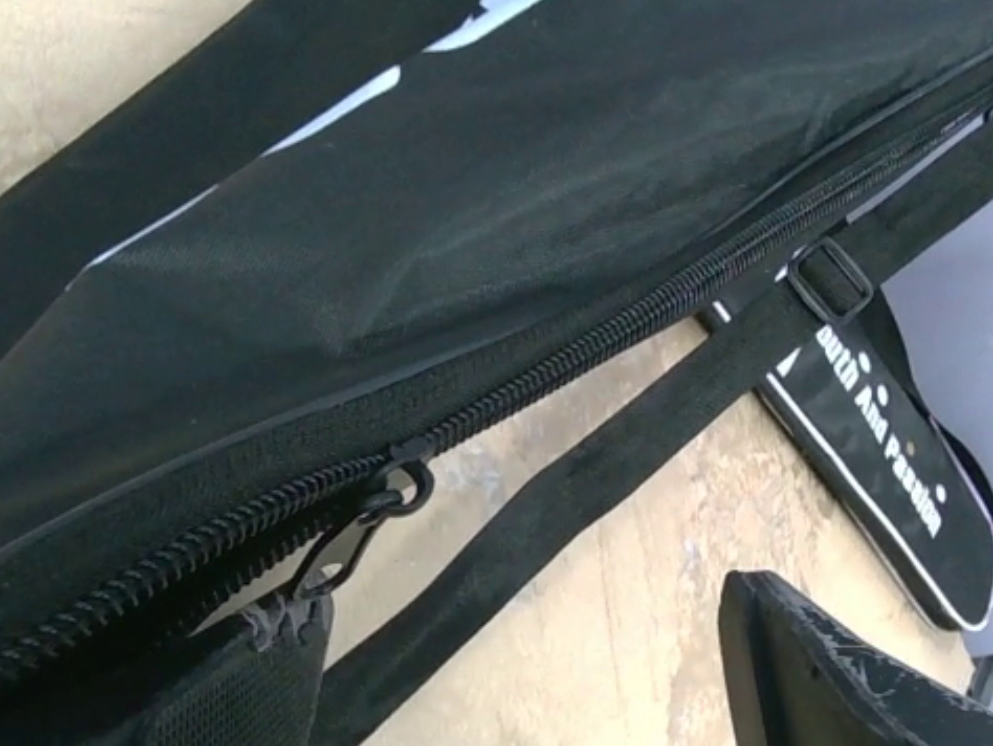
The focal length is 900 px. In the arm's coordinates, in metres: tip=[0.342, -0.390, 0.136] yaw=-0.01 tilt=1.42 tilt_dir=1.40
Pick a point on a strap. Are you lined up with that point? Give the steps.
Strap: at (426, 642)
Where the gripper would land if lowered vertically: (203, 711)
Error right in the image ≈ 0.064 m
Error up in the image ≈ 0.033 m
Image right, in the arm's axes = (cos(yaw), sin(yaw)) = (cos(-0.01), sin(-0.01)) = (1.000, -0.010)
Image up, in the arm's axes = (-sin(yaw), cos(yaw)) = (0.010, 1.000)
Move = error right · image right + error up · image up = 0.064 · (1.000, -0.010) + 0.033 · (0.010, 1.000) = (0.064, 0.032) m
New position = tip + move = (0.342, -0.390) + (0.064, 0.032) = (0.406, -0.358) m
Length of the move = √(0.064² + 0.032²) = 0.072 m
Lined up (within 0.02 m)? 0.072 ≥ 0.02, so no
